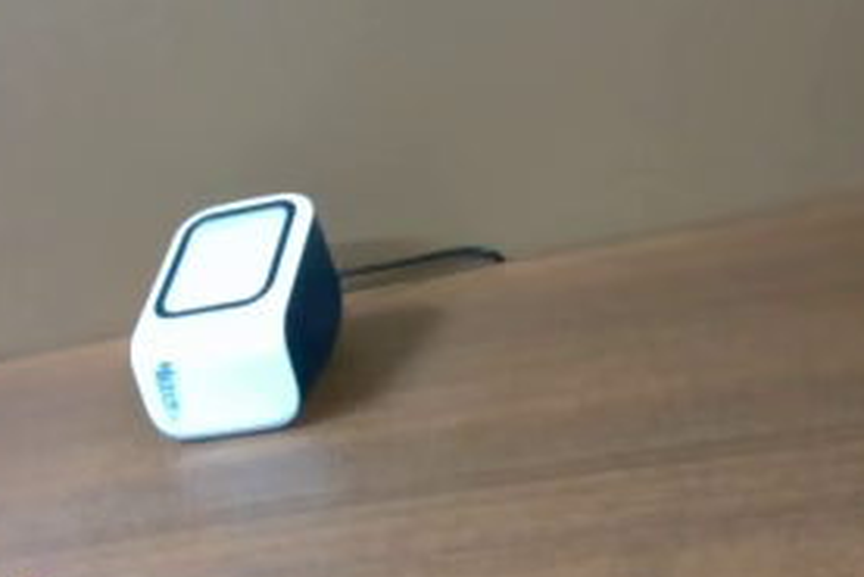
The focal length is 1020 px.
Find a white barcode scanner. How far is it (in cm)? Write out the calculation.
Position in the image: (238, 322)
Edge pixels: (136, 334), (342, 300)
Size in the image = sqrt((342 - 136)^2 + (334 - 300)^2) = 209 px
Physical size: about 11.5 cm
Distance from the camera = focal length * physical size / size in the image = 1020 * 11.5 / 209 = 56.1 cm
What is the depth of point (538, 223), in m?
0.637
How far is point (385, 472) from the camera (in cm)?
46.4
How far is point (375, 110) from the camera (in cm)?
61.1
